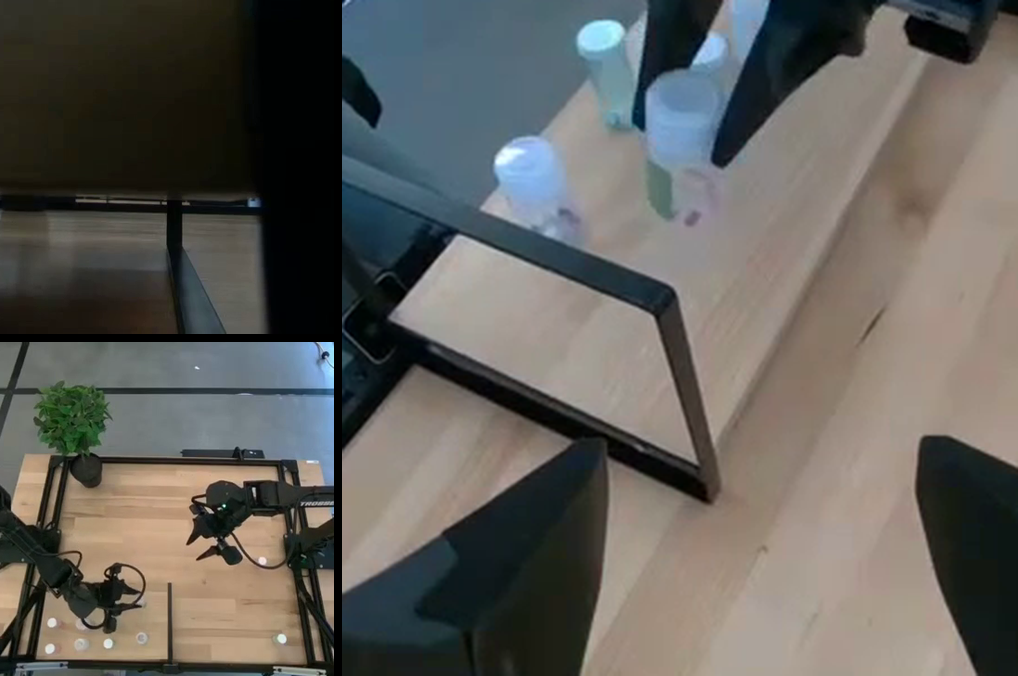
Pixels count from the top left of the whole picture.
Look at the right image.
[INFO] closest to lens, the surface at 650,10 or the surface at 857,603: surface at 650,10
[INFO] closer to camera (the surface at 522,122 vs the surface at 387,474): surface at 387,474
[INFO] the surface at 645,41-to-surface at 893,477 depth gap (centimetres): 7.2
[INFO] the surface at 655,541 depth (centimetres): 36.3
